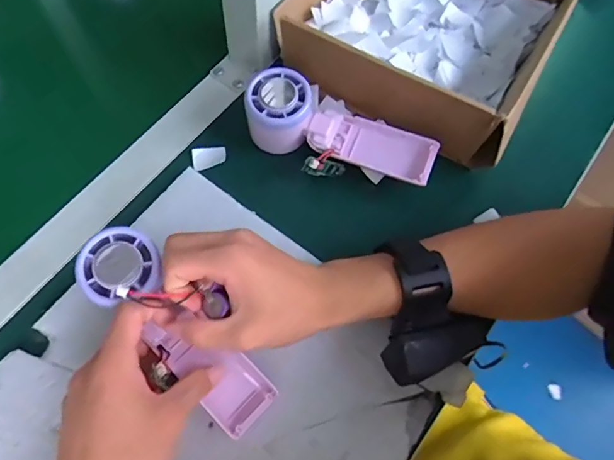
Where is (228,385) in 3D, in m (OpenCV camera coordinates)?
(-0.055, 0.109, 0.323)

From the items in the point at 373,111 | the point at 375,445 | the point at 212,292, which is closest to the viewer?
the point at 212,292

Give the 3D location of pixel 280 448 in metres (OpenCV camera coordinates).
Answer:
(-0.019, 0.152, 0.322)

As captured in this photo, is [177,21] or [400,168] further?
[177,21]

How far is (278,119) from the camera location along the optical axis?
37.2 cm

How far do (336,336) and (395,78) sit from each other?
21.1 centimetres

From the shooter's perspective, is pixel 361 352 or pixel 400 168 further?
pixel 400 168

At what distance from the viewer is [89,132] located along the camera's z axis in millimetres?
794

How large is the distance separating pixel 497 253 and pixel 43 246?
35.6 centimetres

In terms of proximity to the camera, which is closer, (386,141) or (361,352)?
(361,352)

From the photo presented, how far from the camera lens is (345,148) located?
0.396 meters

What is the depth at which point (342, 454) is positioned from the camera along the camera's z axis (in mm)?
322

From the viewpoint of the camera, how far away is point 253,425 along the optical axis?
0.322m

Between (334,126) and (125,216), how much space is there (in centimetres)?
19.3

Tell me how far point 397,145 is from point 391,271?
12.9 cm

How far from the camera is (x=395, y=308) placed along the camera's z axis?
31.8 centimetres

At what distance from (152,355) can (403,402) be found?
0.183 metres

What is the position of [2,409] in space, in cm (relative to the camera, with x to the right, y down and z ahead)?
(-21.5, 12.7, 31.5)

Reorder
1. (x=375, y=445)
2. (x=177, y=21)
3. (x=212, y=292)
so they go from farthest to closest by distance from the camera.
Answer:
(x=177, y=21), (x=375, y=445), (x=212, y=292)

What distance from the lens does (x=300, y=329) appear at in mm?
296

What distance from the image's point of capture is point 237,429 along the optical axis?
0.310 m

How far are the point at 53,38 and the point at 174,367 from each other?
637 mm

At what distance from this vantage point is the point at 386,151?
0.394 m
